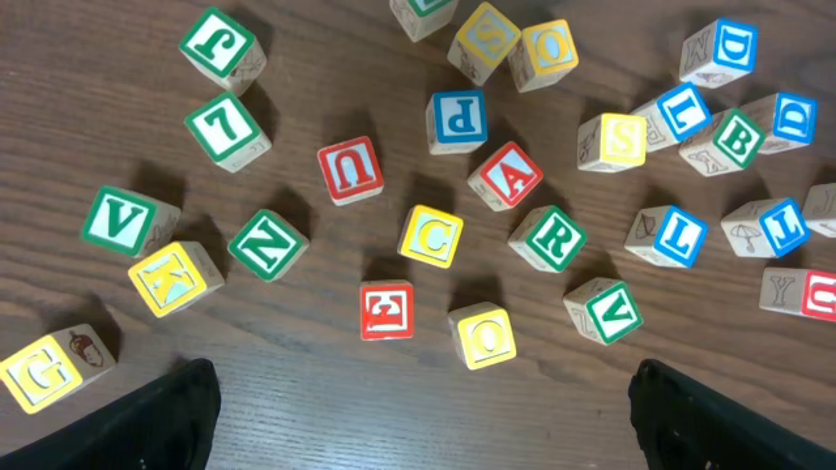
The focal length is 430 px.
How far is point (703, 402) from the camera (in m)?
0.07
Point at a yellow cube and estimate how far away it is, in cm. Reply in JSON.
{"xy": [431, 234], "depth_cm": 24.0}
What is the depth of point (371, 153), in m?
0.24
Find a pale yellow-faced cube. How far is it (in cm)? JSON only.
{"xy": [610, 135], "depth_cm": 25.7}
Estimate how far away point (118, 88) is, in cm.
24.7
